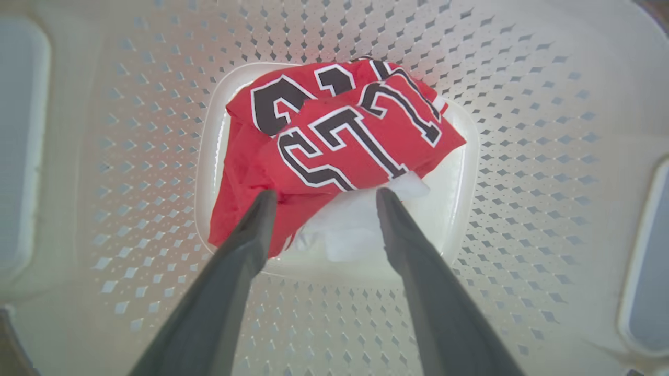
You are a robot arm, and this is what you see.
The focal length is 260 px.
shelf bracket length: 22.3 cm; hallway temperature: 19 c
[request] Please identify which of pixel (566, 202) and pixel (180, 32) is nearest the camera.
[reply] Pixel (180, 32), by the look of it.
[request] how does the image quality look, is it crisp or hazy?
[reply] it looks a bit hazy and washed out, though the middle is still fairly clear.
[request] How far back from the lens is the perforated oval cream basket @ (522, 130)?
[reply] The perforated oval cream basket @ (522, 130) sits about 206 millimetres away.
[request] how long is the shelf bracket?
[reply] the shelf bracket is 22.3 cm long.
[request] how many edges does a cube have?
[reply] twelve edges
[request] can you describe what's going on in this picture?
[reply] the camera is looking down into a pale plastic basket with lots of small holes in its sides. a crumpled red cloth with black and white lettering lies at the bottom, along with something white. two dark gripper fingers reach in from the lower edge.
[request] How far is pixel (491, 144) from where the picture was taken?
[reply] About 239 millimetres.
